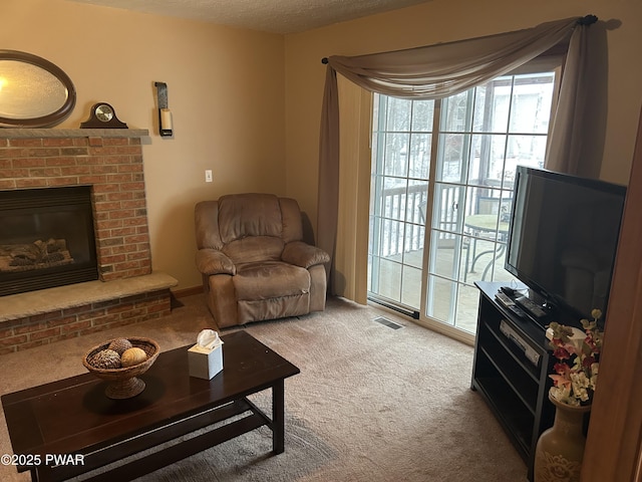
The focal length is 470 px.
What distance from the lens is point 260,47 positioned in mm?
4535

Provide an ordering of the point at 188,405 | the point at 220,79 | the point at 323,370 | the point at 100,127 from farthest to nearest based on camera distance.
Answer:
the point at 220,79, the point at 100,127, the point at 323,370, the point at 188,405

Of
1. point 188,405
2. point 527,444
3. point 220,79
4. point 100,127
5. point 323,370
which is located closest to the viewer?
point 188,405

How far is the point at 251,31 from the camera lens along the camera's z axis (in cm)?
444

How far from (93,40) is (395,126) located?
2.46 metres

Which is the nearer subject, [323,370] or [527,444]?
[527,444]

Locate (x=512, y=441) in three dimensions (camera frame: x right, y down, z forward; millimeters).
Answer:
(974, 1020, 2393)

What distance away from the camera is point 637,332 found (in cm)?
102

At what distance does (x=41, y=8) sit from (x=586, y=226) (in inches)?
150

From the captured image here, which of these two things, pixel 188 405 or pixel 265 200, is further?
pixel 265 200

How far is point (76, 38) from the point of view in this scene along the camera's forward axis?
355 centimetres

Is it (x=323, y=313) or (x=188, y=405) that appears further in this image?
(x=323, y=313)

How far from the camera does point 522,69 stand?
292 cm

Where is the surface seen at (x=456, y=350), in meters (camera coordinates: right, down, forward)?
(0.98, 0.79, 3.39)

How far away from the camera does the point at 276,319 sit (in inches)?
153

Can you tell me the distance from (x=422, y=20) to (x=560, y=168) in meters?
1.55

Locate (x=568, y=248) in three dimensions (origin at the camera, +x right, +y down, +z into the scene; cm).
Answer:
(116, 4, 221)

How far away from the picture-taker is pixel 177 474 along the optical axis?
216 centimetres

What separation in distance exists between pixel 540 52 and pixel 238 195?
269cm

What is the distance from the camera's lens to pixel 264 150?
188 inches

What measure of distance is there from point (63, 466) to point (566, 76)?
2.99 metres

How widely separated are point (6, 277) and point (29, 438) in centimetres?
230

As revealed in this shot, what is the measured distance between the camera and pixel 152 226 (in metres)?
4.18
